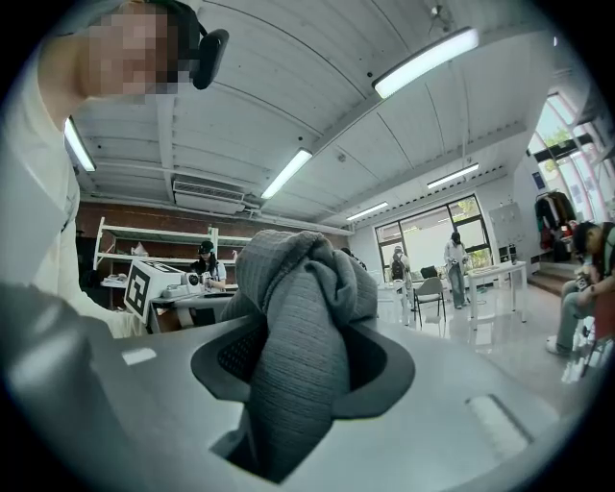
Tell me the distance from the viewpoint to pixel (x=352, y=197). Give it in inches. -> 140.9 in
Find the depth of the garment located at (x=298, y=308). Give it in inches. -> 2.7 in
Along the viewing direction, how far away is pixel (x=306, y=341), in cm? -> 6.2 cm
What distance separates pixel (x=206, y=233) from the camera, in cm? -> 277.3 cm
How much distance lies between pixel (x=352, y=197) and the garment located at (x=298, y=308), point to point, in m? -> 3.911 m
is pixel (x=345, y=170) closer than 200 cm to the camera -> nope
